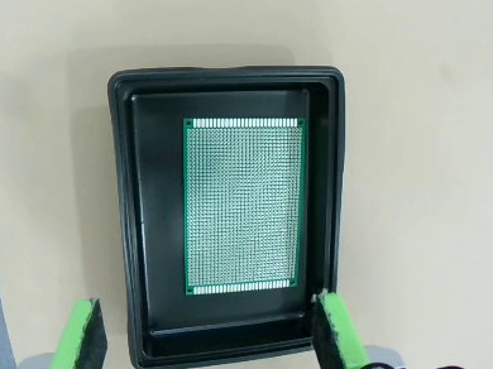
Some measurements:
Operator: Width across the tray, please. [inches] Roughly is fine. Tell me briefly.
Robot: It's about 5 inches across.
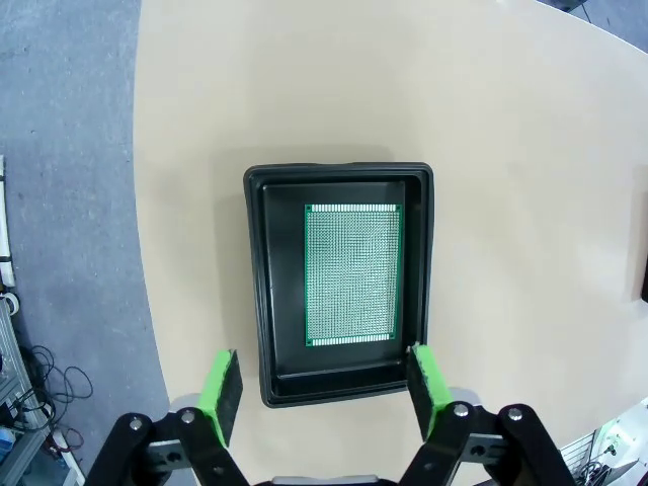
Operator: Width across the green BCB, please. [inches] Roughly is fine. Tell me briefly.
Robot: It's about 3 inches across.
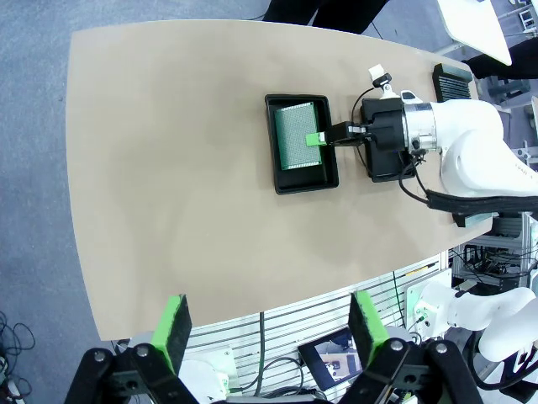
Operator: Width across the BCB, please. [inches] Roughly is fine. Tell me briefly.
Robot: It's about 3 inches across.
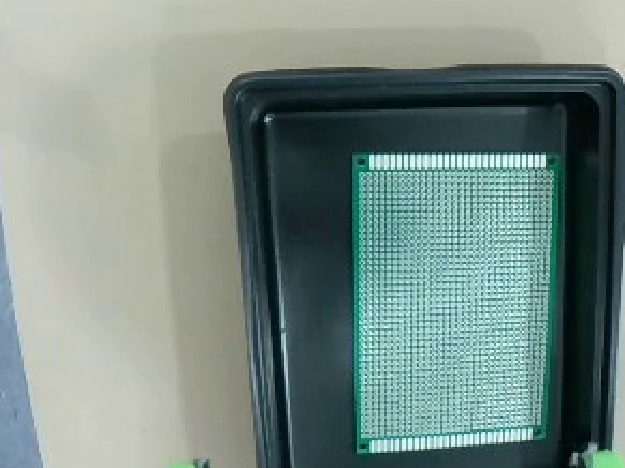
Operator: Width across the flat BCB, please. [inches] Roughly is fine. Tell me briefly.
Robot: It's about 3 inches across.
